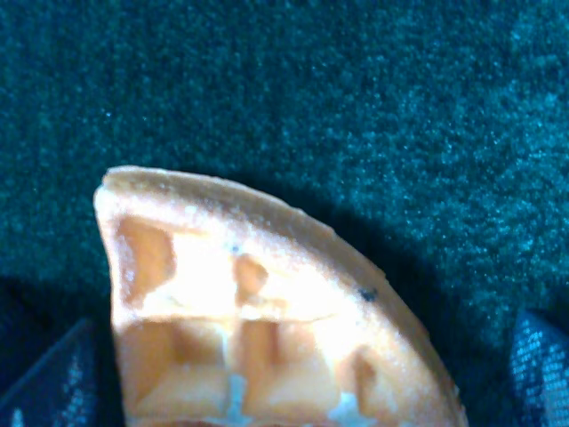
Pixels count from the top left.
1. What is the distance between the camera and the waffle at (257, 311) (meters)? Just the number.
0.109
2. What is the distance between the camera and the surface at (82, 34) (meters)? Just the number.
0.137
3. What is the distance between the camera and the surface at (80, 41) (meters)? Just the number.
0.138
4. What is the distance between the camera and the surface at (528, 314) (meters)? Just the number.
0.128
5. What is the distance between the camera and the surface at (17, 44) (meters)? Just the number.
0.139
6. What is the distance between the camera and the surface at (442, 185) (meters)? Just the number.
0.135
